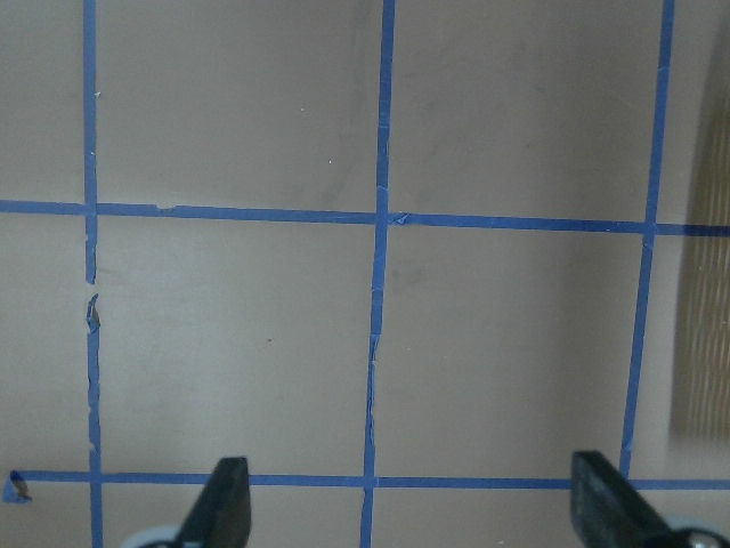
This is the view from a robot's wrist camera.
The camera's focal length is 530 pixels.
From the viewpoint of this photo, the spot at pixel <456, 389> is 48.1 cm away.
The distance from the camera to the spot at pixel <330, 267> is 46.2 cm.
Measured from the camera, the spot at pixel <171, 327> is 46.3 cm away.
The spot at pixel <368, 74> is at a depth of 44.3 cm.
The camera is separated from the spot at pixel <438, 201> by 45.9 cm.
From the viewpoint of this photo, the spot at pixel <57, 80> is 43.4 cm away.
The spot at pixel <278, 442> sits 48.0 cm from the camera.
